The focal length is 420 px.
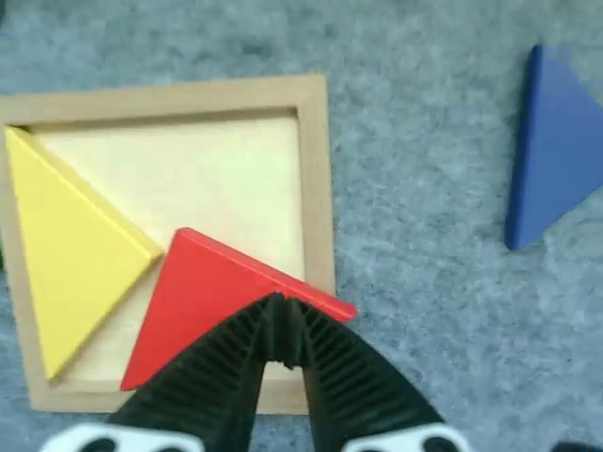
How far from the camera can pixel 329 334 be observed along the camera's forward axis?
4.25 inches

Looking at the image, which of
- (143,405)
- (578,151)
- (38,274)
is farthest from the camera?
(38,274)

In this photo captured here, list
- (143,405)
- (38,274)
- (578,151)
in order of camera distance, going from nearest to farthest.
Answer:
(143,405)
(578,151)
(38,274)

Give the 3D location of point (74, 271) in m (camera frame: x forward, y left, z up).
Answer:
(0.151, 0.084, -0.016)

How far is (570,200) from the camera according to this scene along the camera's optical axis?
0.442 ft

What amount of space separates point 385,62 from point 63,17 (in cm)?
11.3

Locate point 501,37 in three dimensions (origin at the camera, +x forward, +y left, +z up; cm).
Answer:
(13.8, -6.1, 6.1)

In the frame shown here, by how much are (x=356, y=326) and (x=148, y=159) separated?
96mm

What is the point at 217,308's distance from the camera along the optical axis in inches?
5.77

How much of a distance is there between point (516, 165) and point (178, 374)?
0.119m

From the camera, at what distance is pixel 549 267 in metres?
0.147

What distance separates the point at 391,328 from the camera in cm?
15.6

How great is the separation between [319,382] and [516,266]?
0.091 meters

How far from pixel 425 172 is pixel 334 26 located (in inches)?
2.27

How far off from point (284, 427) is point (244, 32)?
14.6cm

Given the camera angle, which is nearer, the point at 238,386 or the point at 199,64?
the point at 238,386

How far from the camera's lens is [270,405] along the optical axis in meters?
0.156

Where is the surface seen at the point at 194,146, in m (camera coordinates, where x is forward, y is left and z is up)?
(0.148, 0.041, 0.028)

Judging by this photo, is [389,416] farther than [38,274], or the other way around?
[38,274]

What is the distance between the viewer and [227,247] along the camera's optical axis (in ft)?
0.498

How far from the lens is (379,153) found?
146 millimetres

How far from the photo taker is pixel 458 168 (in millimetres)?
145
